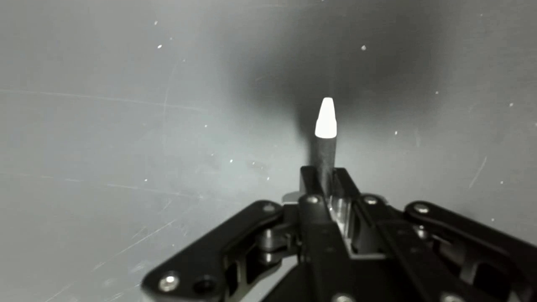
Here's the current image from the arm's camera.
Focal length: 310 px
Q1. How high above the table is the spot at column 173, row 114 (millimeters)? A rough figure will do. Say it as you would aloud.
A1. Zero millimetres.

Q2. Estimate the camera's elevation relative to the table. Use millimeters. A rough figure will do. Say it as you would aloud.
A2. One hundred ninety-three millimetres.

